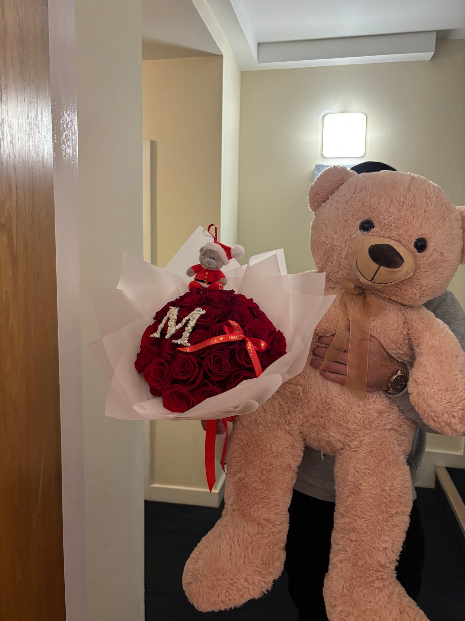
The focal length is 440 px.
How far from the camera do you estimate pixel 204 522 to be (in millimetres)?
2434

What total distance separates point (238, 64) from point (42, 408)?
247 cm

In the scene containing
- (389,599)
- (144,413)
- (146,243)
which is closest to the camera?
(144,413)

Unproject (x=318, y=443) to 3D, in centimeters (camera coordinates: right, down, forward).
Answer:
(17, 27, 88)

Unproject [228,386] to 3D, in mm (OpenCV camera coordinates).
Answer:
(-6, 118, 677)

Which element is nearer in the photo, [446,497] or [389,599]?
[389,599]

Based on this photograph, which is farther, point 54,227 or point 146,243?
point 146,243

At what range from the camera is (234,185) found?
8.91ft

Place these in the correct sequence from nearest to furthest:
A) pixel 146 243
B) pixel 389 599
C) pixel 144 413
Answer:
pixel 144 413 < pixel 389 599 < pixel 146 243

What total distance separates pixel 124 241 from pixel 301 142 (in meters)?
1.86

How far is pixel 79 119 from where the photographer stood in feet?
3.20

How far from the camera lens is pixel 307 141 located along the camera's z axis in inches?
106

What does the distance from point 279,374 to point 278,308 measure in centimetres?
15

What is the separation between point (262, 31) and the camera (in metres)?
2.41

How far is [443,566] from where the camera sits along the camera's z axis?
2.11m

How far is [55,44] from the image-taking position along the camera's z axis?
82 cm

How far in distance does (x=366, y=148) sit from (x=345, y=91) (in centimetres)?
36

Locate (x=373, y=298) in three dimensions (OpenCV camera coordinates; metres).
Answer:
(0.28, -0.02, 0.88)

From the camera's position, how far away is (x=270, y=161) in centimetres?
277

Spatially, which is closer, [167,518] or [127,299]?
[127,299]

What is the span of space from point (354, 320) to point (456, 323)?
0.81 ft

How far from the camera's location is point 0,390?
68cm

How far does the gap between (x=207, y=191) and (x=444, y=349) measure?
69.6 inches
